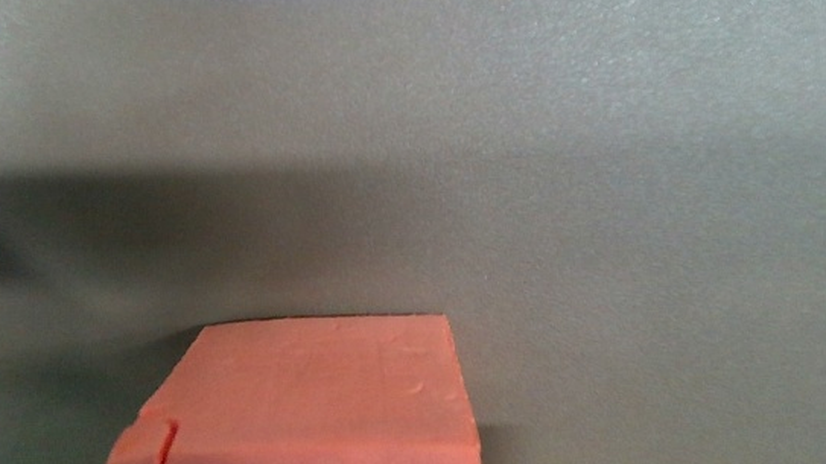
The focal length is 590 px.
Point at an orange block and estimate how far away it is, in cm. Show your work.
Location: (300, 460)
Opposite edges: (110, 456), (479, 456)
Size in the image = 479 - 110 = 369 px
Physical size: about 6.0 cm
Depth = focal length * physical size / size in the image = 590 * 6.0 / 369 = 9.6 cm
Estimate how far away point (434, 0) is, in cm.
13.7
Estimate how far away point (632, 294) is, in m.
0.148
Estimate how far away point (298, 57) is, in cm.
14.2
